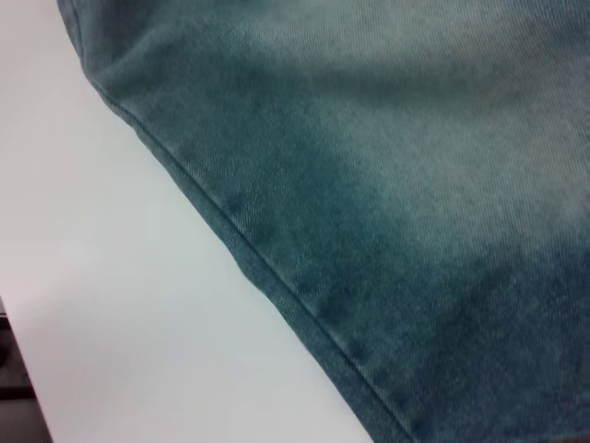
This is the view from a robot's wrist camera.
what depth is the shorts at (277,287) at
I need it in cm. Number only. 23.7
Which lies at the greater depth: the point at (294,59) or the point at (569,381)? point at (294,59)
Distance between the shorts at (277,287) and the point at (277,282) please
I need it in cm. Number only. 0.2
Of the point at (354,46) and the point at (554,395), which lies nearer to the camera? point at (554,395)
